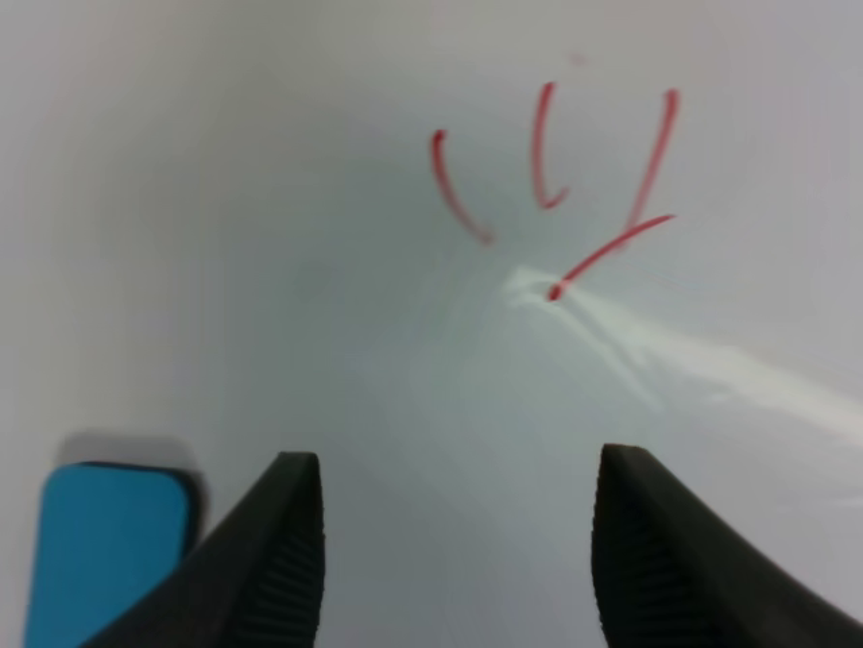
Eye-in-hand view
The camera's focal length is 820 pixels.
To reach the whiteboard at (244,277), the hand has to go left.
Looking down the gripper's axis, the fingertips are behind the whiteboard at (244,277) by 6.4 inches.
